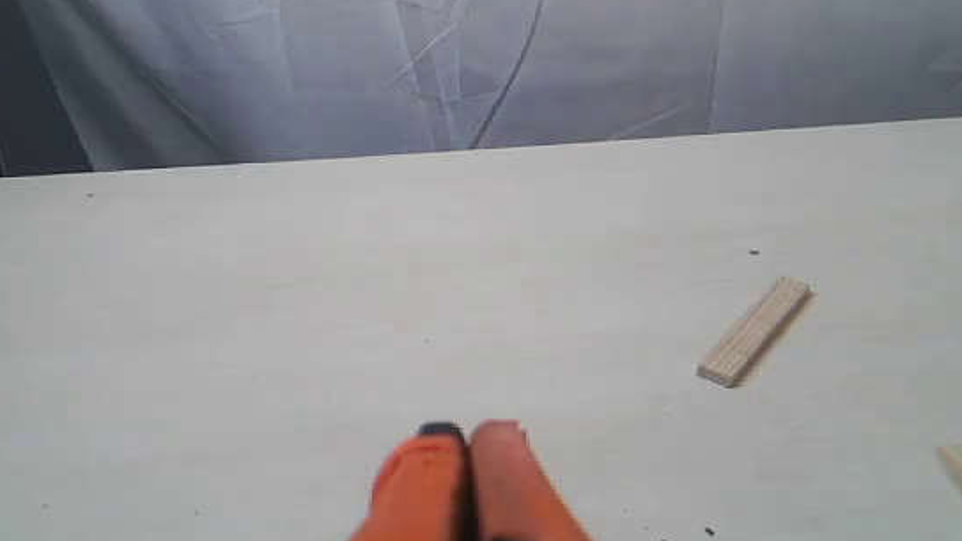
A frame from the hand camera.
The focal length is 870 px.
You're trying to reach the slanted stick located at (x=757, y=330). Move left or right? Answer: right
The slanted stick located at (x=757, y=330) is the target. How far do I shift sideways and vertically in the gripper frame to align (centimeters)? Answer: right 16 centimeters, down 14 centimeters
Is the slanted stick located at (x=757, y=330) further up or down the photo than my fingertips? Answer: up
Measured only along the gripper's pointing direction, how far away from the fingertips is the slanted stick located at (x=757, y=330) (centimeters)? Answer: about 33 centimeters
